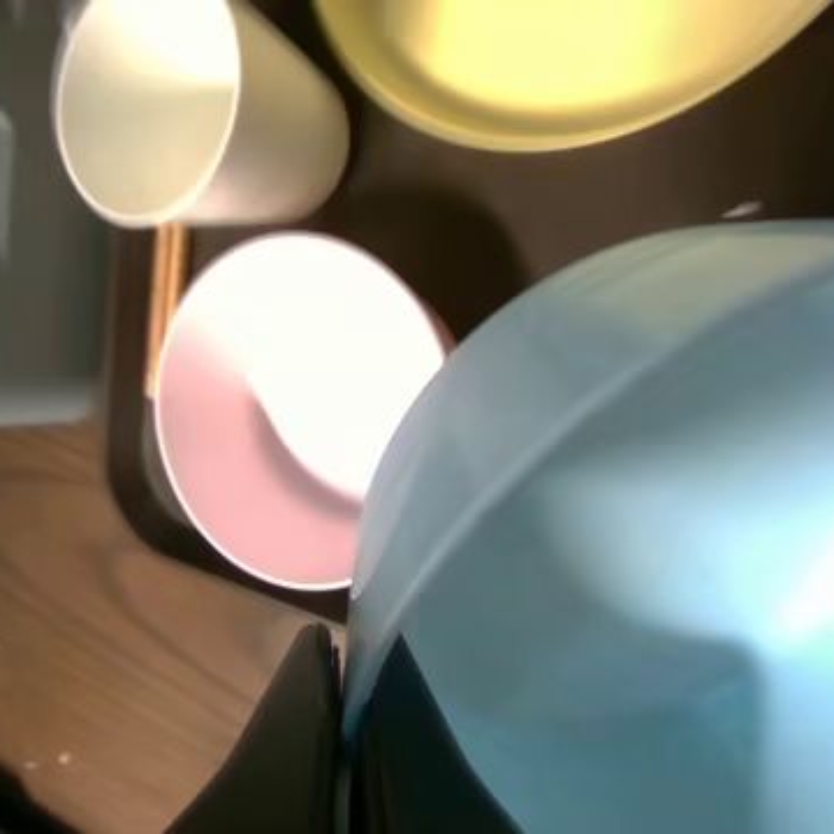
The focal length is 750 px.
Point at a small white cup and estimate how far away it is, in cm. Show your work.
Pixel: (198, 112)
Endpoints: (54, 113), (344, 113)
Span in the image = 344 - 54 = 290 px
Actual span: about 10.0 cm
Distance = focal length * actual span / span in the image = 750 * 10.0 / 290 = 25.9 cm
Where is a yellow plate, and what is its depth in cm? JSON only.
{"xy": [508, 72], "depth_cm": 25.1}
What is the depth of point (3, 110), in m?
0.296
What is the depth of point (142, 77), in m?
0.253
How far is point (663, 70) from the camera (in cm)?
22.7
